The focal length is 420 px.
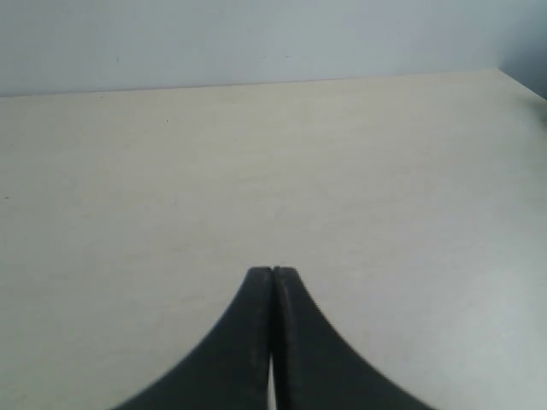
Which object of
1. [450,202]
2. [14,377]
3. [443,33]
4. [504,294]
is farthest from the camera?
[443,33]

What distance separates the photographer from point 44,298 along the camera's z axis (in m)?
0.33

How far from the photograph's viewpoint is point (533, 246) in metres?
0.50

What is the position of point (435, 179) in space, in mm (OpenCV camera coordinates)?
(215, -8, 558)

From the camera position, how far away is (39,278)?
0.34 metres

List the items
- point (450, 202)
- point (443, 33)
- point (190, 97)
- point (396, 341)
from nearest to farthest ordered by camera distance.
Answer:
1. point (396, 341)
2. point (450, 202)
3. point (190, 97)
4. point (443, 33)

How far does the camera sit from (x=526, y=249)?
48.8 centimetres

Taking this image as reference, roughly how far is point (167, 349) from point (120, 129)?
286 mm

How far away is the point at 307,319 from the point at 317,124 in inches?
20.96

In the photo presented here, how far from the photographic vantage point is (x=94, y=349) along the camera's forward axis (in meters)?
0.31

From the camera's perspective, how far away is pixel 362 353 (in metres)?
0.35

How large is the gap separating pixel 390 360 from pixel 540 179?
1.363ft

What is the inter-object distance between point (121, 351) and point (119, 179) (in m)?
0.19

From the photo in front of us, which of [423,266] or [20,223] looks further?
[423,266]

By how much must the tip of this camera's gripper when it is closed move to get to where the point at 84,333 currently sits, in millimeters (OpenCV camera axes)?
(-142, 79, 198)

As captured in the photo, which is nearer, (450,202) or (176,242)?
(176,242)

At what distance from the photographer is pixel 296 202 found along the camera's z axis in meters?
0.47

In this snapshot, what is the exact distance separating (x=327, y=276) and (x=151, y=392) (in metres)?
0.35

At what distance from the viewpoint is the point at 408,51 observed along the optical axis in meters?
0.74

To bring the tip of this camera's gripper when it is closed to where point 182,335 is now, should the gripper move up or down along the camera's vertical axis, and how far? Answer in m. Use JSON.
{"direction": "down", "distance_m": 0.085}

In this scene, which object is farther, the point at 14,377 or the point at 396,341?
the point at 396,341

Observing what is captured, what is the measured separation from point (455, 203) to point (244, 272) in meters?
0.30

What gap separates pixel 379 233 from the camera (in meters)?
0.46

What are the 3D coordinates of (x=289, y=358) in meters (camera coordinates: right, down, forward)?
(0.003, 0.031, 0.075)

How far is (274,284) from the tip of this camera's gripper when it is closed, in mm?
18

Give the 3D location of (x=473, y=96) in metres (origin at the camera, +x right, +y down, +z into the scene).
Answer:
(0.370, -0.163, 0.778)

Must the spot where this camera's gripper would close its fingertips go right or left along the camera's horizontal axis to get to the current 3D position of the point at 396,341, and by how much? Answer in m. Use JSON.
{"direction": "right", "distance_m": 0.105}
